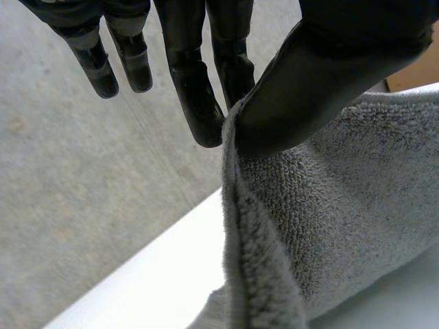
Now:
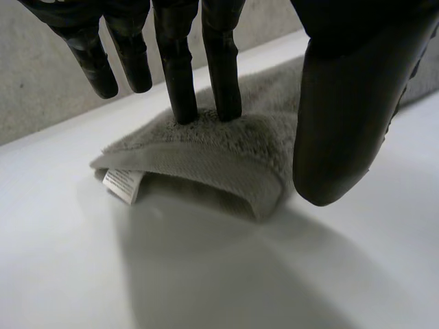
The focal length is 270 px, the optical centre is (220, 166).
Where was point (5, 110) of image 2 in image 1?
[102, 249]
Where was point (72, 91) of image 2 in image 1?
[150, 218]
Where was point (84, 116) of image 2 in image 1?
[166, 237]
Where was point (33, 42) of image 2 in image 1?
[119, 188]
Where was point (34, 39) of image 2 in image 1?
[120, 185]
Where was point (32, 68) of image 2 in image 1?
[120, 208]
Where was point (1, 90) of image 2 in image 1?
[99, 233]
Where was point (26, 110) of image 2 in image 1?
[117, 244]
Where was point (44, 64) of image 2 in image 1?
[128, 202]
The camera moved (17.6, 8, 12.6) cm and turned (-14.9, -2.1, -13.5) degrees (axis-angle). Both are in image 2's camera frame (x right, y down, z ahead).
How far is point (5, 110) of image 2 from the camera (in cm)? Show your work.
Match in image 1: (102, 249)
Lens distortion: small
Corrected for the turn = (102, 249) rotated by (14.9, 2.1, 13.5) degrees = (110, 149)
Parallax in x = 110 - 5 = 105 px
Pixels from centre = 110 - 220 = -110 px
Depth = (focal length * move right - pixels from centre * move ahead) / parallax = (270 * 17.6 - (-110) * 12.6) / 105 = (4752 - (-1386)) / 105 = 6138 / 105 = 58.5 cm
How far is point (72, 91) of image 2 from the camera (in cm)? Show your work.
Match in image 1: (150, 218)
Lens distortion: small
Corrected for the turn = (150, 218) rotated by (14.9, 2.1, 13.5) degrees = (159, 131)
Parallax in x = 159 - 72 = 87 px
Pixels from centre = 159 - 220 = -61 px
Depth = (focal length * move right - pixels from centre * move ahead) / parallax = (270 * 17.6 - (-61) * 12.6) / 87 = (4752 - (-768.6)) / 87 = 5520.6 / 87 = 63.5 cm
